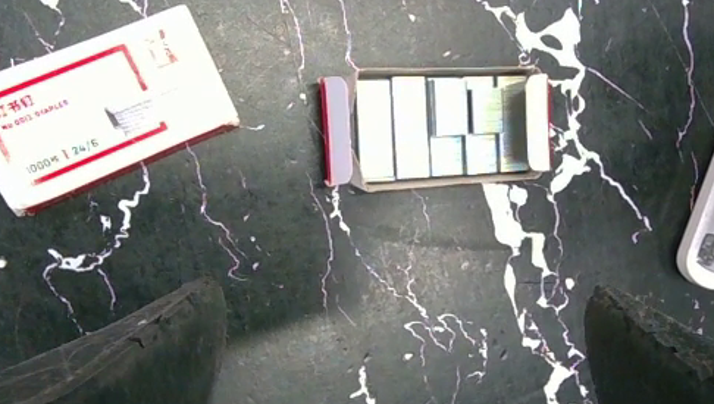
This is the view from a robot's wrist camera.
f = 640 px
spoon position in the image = spoon not visible
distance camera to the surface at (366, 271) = 22.8 centimeters
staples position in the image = (447, 127)
